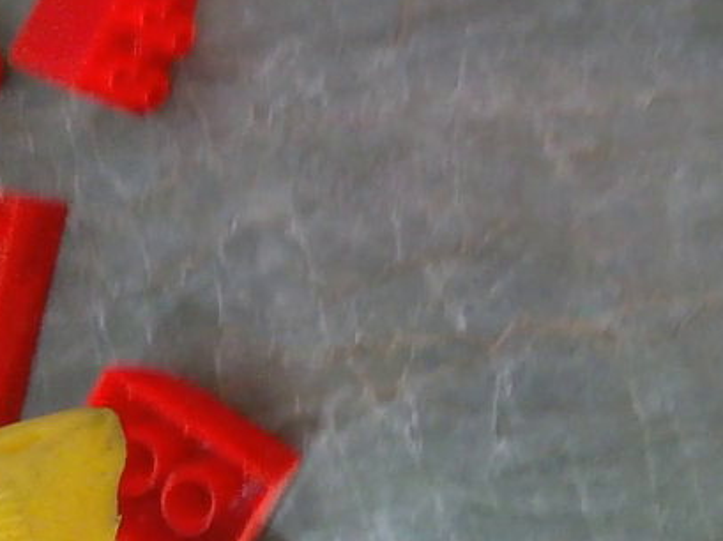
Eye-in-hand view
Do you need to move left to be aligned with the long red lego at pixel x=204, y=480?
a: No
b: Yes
b
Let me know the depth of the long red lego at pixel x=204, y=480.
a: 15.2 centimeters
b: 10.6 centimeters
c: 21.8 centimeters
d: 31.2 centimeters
a
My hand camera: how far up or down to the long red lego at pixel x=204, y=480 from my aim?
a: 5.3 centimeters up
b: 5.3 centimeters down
b
